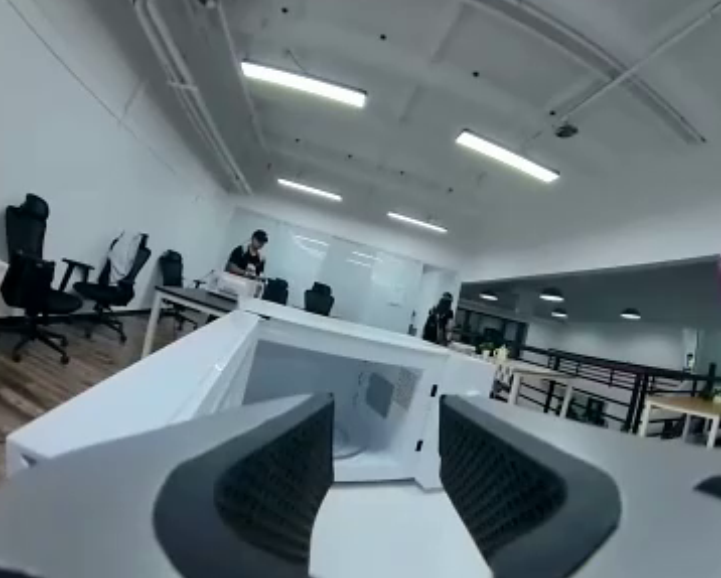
Q: Tell me how far into the scene the spot at (478, 121) sits, measured from the camera. [meters]
A: I'd estimate 3.35 m.
Q: What depth would a depth sensor at the camera report for the microwave @ (353, 419), in meters?
A: Maybe 0.66 m.
Q: how far away is the spot at (548, 127) from the camera in this shot
[meters]
A: I'd say 2.68 m.
Q: As seen in the photo, which lies farther from the camera: the spot at (448, 230) or the spot at (272, 87)?
A: I think the spot at (448, 230).
